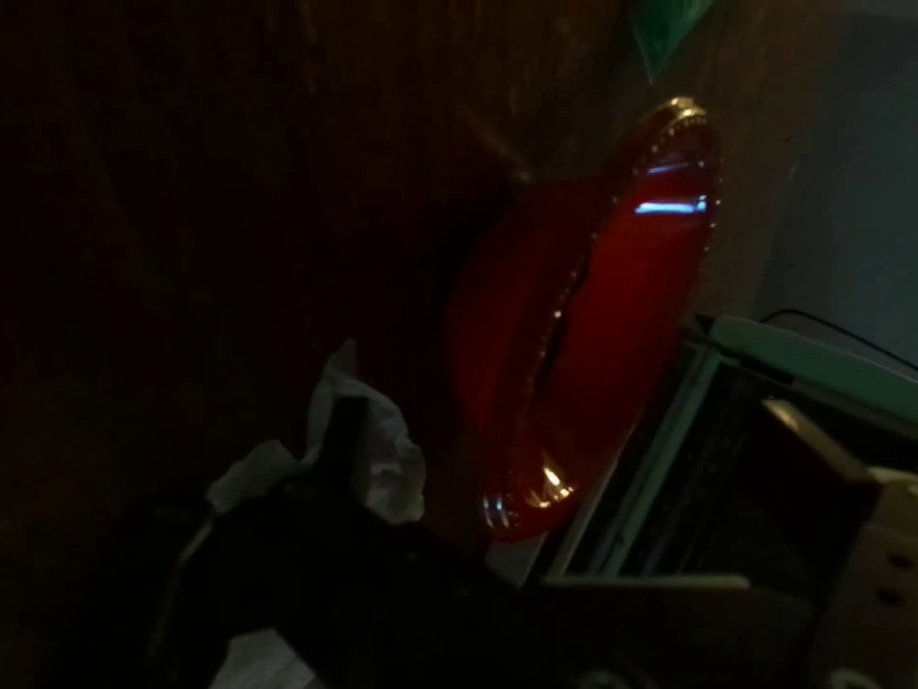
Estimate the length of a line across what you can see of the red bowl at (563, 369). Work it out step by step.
True size ≈ 11.5 cm
Opposite edges: (481, 500), (659, 108)
Size in pixels = √((659 − 481)² + (500 − 108)²) = 431 px
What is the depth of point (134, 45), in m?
0.108
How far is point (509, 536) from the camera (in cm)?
20.8
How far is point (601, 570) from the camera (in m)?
0.483
